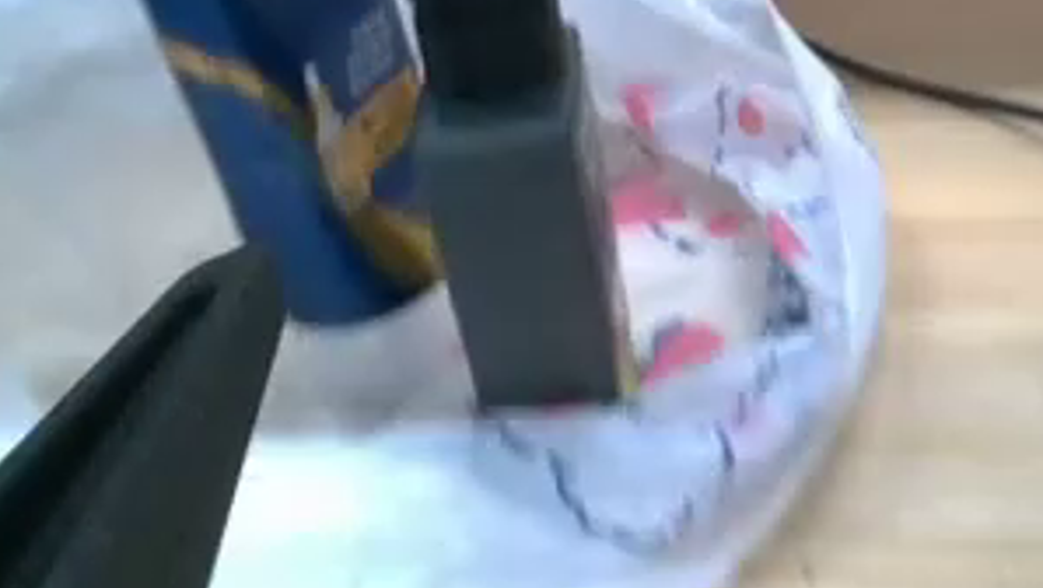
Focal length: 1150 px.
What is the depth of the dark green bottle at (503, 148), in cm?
24.6
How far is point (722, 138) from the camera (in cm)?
38.1
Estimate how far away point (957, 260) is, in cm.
35.6
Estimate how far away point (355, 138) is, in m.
0.296
